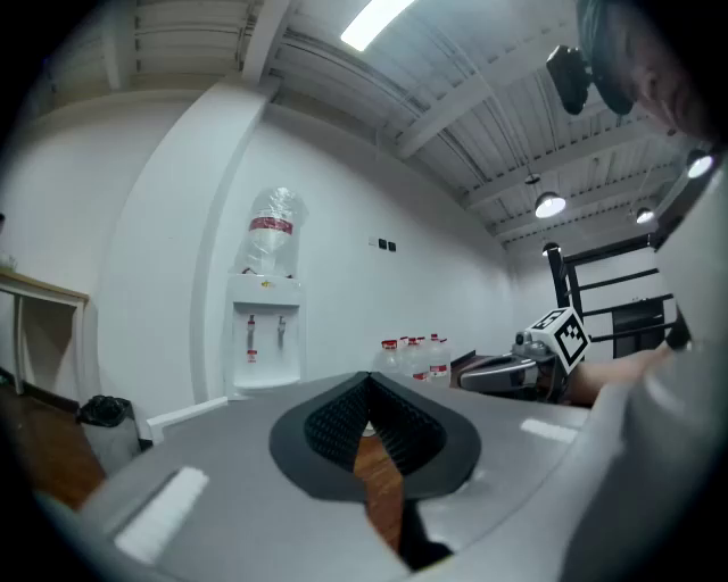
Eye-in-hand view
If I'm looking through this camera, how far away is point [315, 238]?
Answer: 4.0ft.
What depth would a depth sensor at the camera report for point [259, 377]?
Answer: The depth is 1.8ft.
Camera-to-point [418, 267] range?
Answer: That's 6.0ft.
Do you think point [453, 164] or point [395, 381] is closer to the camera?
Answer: Closer: point [395, 381]
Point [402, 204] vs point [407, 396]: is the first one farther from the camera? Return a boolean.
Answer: true
